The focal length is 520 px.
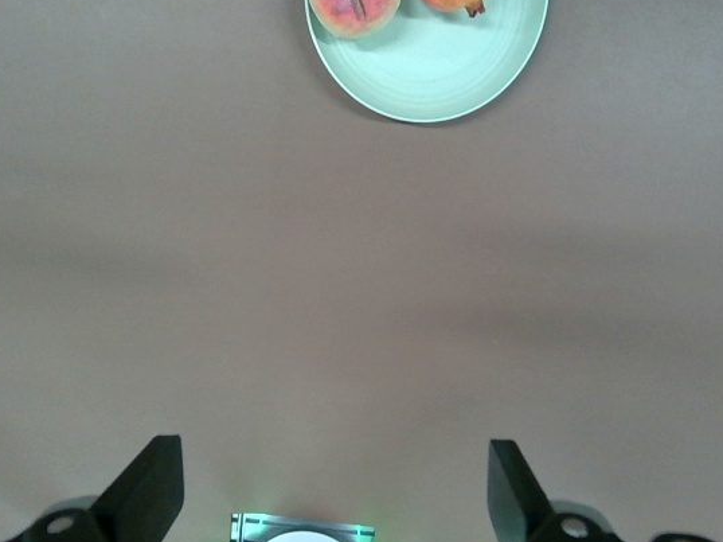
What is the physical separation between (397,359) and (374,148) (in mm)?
249

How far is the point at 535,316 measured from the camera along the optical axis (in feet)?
1.980

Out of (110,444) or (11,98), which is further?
(110,444)

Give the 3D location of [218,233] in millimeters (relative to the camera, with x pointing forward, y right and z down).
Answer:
(576, -157, -42)

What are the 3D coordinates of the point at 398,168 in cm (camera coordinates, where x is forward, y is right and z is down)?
(55.0, 3.9, -10.8)

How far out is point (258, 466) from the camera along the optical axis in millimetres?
678

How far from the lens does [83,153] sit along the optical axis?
54.9 cm

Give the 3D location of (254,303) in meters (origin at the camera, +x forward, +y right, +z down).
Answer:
(0.603, -0.123, 0.037)

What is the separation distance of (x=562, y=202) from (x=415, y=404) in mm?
296

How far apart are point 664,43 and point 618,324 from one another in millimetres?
308

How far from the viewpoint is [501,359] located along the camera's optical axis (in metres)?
0.622

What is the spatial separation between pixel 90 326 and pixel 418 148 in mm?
430

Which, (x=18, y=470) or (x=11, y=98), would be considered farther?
(x=18, y=470)

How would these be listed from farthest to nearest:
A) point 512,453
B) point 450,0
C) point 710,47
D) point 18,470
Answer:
1. point 18,470
2. point 710,47
3. point 450,0
4. point 512,453

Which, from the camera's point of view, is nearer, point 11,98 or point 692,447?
point 11,98

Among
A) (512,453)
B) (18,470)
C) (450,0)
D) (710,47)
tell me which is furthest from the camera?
(18,470)

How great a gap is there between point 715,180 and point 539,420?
0.342 metres

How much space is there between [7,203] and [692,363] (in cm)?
81.2

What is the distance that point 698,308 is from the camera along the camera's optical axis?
597 millimetres

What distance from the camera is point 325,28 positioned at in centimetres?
50.0

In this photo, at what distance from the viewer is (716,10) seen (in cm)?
49.3

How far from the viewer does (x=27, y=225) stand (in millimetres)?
576

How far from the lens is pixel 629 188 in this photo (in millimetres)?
553
